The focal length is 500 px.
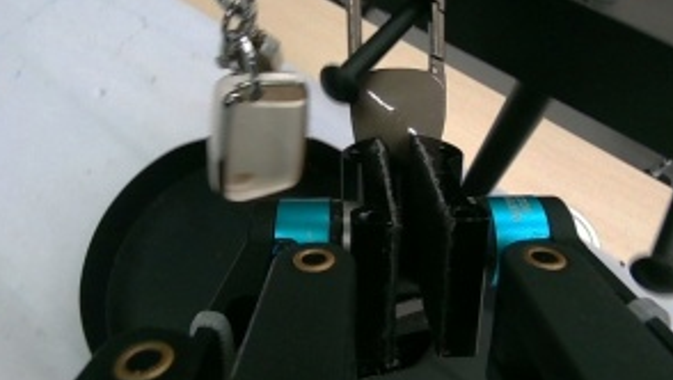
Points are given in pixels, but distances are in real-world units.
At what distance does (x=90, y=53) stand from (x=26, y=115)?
5.9cm

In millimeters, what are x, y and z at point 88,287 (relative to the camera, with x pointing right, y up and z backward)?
(-118, -46, -241)

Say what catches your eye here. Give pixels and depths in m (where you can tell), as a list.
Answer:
- black oval tray (149, 241): 0.272 m
- black peg (371, 44)
- smooth brown key tag (399, 111): 0.095 m
- shiny silver square tag (255, 138)

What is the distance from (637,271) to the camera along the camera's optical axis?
77mm

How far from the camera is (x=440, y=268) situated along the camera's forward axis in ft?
0.26

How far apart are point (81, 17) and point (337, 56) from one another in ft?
0.61

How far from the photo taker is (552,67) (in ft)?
0.37

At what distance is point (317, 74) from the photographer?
1.162 ft

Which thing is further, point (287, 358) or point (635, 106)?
point (635, 106)

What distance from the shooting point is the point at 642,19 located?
49.61 inches

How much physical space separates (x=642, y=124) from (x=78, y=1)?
0.38m

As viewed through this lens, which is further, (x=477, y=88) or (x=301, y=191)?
(x=477, y=88)

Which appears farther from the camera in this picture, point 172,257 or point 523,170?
point 523,170

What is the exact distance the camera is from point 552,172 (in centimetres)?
32.7

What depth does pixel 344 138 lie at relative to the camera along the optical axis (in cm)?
31.3

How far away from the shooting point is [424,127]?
0.10 meters

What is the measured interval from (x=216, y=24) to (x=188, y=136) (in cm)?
9.7

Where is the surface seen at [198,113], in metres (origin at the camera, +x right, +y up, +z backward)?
(-0.088, 0.049, -0.315)
